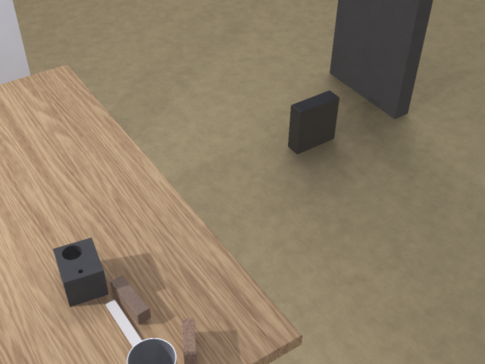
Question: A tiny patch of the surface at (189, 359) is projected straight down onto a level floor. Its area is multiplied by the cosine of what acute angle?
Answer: 90°.

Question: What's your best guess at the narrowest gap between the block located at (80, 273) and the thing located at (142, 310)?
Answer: 0.8 cm.

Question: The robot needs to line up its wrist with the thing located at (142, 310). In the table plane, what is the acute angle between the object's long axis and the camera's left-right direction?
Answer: 52°.

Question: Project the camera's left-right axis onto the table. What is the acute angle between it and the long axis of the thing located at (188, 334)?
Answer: 83°.

